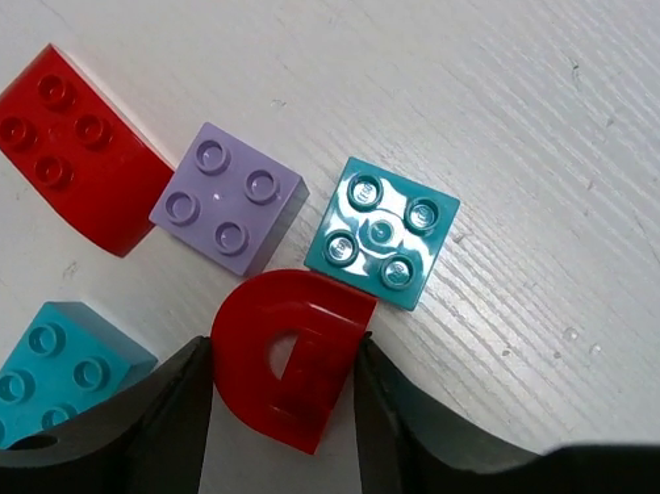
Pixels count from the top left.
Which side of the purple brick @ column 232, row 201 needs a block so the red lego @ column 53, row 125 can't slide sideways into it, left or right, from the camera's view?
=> left
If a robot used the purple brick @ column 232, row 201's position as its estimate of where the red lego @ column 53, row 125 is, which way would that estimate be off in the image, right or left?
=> right
